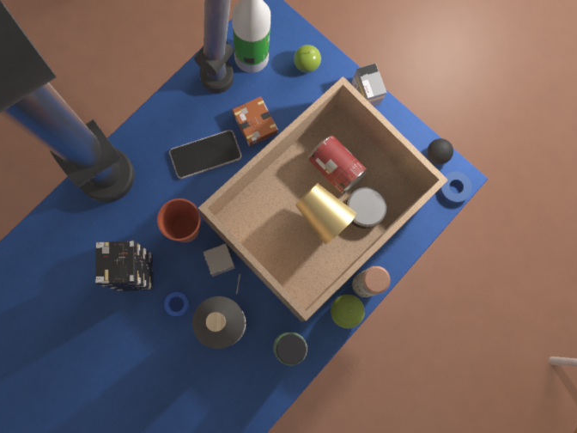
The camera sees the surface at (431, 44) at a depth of 2.36 m.
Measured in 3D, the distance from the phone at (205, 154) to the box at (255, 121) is 0.13 m.
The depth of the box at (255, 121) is 1.32 m.
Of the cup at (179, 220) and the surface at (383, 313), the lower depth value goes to the cup at (179, 220).
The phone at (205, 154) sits 1.32 m from the camera.
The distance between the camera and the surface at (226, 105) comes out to 1.35 m.
